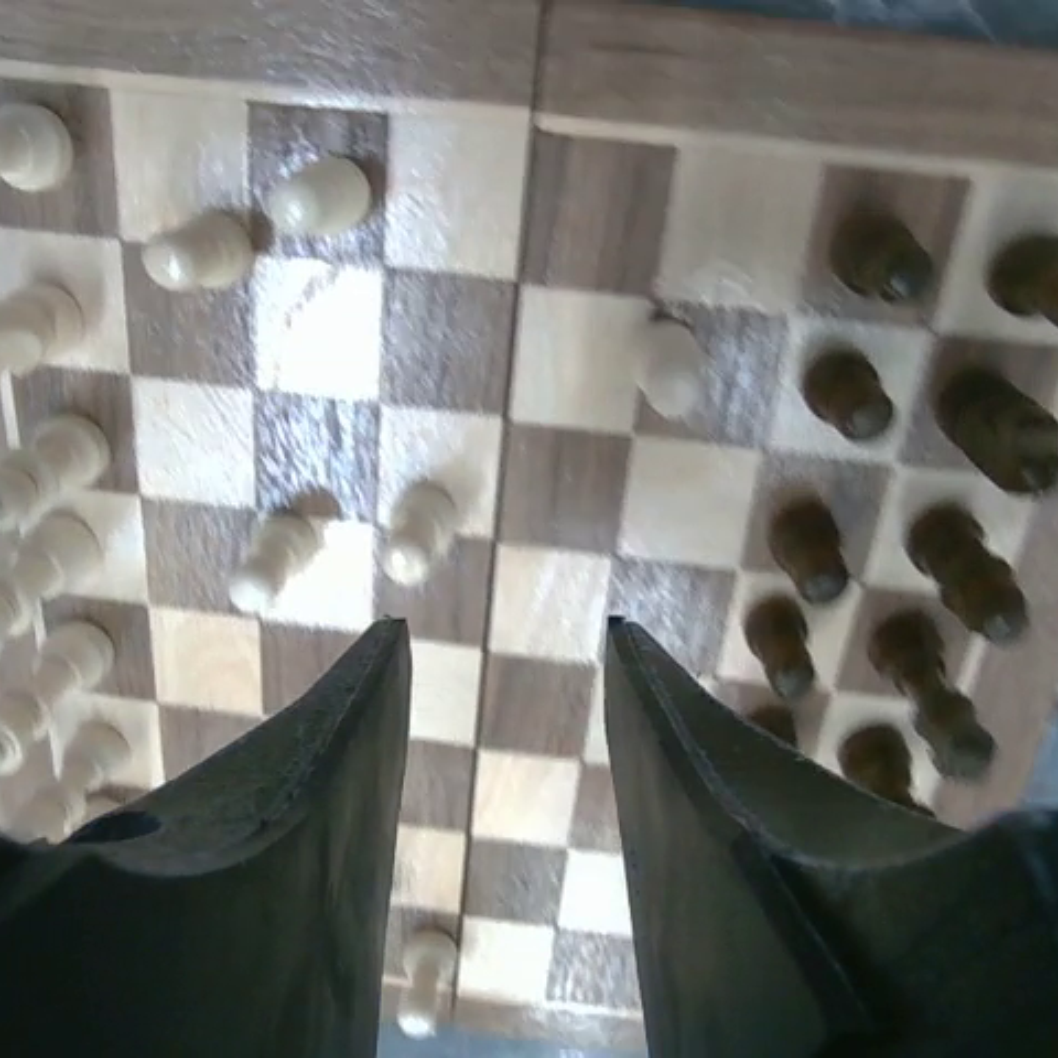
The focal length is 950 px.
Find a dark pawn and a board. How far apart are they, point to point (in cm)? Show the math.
Dark pawn: at (992, 419), depth ≈ 18.3 cm
Board: at (622, 153), depth ≈ 19.1 cm
Offset across the image ≈ 8.9 cm
Depth offset = 19.1 - 18.3 = 0.8 cm
Distance = √(offset across the image² + depth offset²) = √(8.9² + 0.8²) = 8.9 cm
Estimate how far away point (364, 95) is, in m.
0.19
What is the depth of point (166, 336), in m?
0.22
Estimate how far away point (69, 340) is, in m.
0.21
